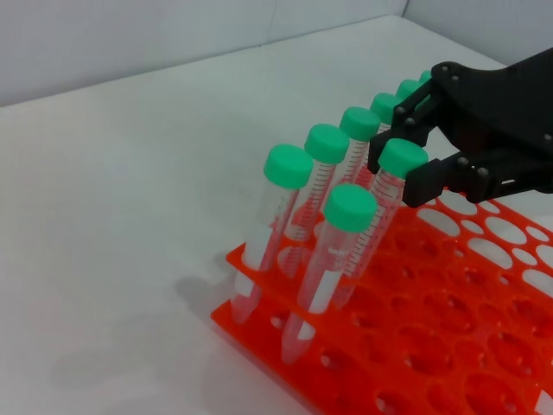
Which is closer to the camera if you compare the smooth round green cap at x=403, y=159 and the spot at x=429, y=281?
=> The smooth round green cap at x=403, y=159 is closest.
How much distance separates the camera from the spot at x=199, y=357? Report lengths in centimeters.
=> 27 cm from the camera.
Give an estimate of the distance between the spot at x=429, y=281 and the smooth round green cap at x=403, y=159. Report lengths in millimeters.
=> I'd say 90 mm.
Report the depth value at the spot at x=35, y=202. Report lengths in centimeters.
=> I'd say 33 cm.
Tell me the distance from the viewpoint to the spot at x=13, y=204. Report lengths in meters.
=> Maybe 0.32 m.
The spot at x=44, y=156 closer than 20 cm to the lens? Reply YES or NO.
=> NO
